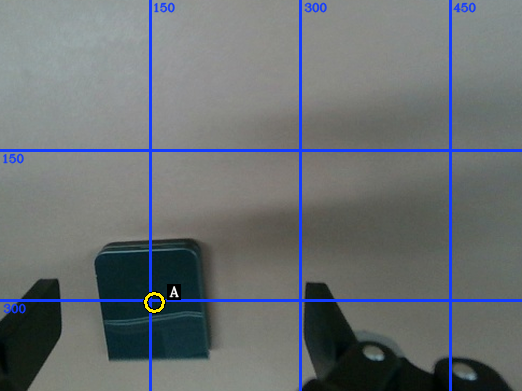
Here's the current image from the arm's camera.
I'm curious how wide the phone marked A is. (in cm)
7.4
